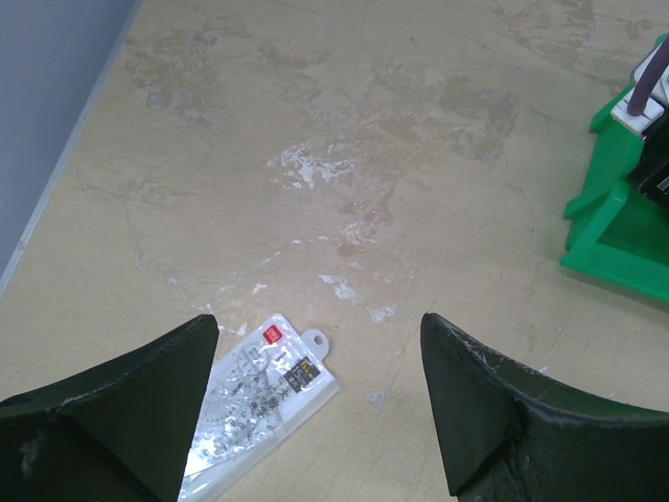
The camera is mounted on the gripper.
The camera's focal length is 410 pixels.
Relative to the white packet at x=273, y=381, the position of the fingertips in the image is higher.
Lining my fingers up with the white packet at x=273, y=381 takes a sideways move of 4.5 cm to the left.
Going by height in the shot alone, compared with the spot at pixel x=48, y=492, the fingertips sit higher.
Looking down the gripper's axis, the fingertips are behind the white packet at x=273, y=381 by 6.3 cm.
